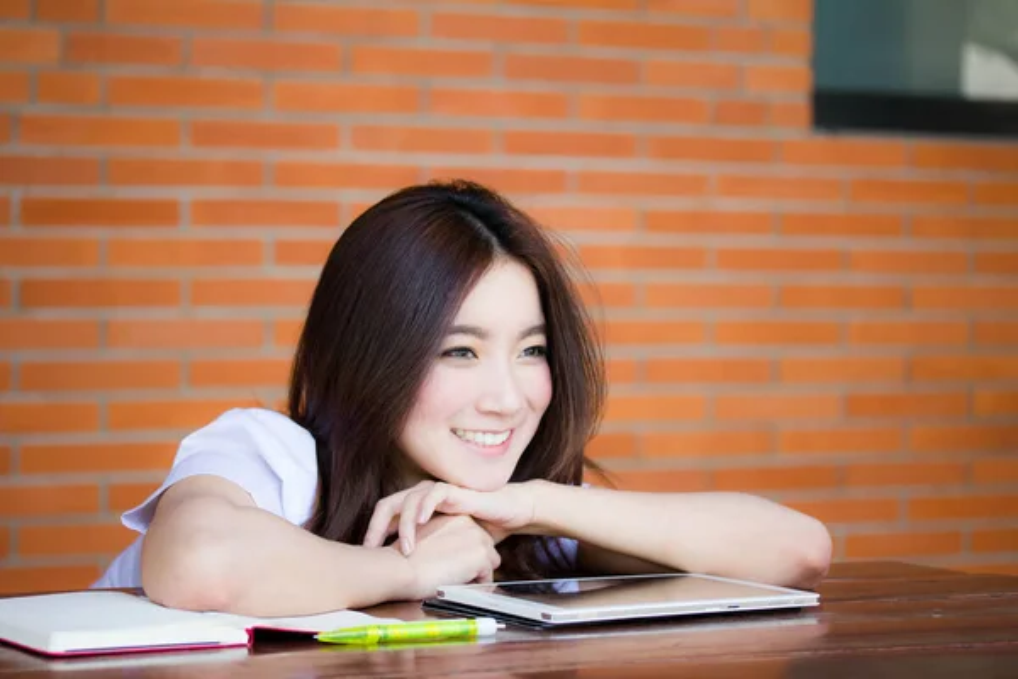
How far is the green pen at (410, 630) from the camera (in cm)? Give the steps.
Opposite edges: (316, 638), (502, 625)
Real size across the line of sight ~ 15.5 cm
Size in the image = sqrt((502 - 316)**2 + (638 - 625)**2) = 186 px
Focal length ~ 2570 px
Distance from the camera = focal length * real size / size in the image = 2570 * 15.5 / 186 = 214.2 cm
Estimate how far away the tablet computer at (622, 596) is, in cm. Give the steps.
Opposite edges: (443, 609), (799, 589)
Real size across the line of sight ~ 34.2 cm
Size in the image = sqrt((799 - 443)**2 + (609 - 589)**2) = 357 px
Distance from the camera = focal length * real size / size in the image = 2570 * 34.2 / 357 = 246.2 cm
